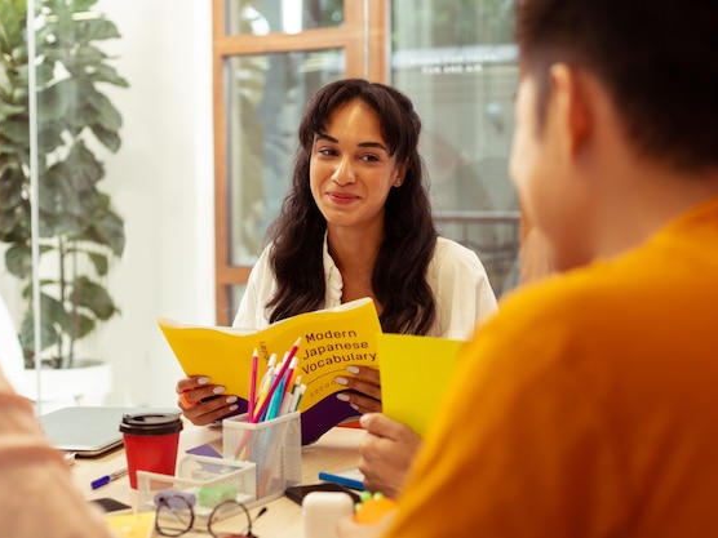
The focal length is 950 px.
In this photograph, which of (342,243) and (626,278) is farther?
(342,243)

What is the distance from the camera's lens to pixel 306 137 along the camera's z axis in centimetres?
243

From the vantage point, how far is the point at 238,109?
3.94 meters

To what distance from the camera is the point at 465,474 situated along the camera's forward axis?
0.58 m

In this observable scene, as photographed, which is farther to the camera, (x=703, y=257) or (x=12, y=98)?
(x=12, y=98)

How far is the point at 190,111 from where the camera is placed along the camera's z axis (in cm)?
406

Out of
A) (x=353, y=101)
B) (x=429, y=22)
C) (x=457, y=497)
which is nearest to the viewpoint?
(x=457, y=497)

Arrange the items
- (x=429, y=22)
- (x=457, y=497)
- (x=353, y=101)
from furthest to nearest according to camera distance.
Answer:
(x=429, y=22) → (x=353, y=101) → (x=457, y=497)

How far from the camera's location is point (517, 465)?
572 mm

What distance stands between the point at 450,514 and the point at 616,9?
34cm

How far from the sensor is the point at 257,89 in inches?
153

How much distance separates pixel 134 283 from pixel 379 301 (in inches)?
79.7

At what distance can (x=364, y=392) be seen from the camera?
1.71 m

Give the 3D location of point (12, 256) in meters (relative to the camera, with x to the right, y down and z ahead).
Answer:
(-1.37, -0.05, 3.77)

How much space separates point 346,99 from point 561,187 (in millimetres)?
1731

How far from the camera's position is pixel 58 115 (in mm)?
3784

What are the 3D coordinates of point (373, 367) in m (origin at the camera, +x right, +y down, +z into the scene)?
(0.03, 0.17, 1.68)

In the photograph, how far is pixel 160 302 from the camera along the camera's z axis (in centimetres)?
413

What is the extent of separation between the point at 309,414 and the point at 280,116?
235 cm

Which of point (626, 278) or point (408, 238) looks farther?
point (408, 238)

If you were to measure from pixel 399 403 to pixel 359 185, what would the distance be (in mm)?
1017

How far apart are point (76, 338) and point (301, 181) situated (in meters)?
1.80

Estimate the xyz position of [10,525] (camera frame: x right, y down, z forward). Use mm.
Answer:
(-257, 190, 703)
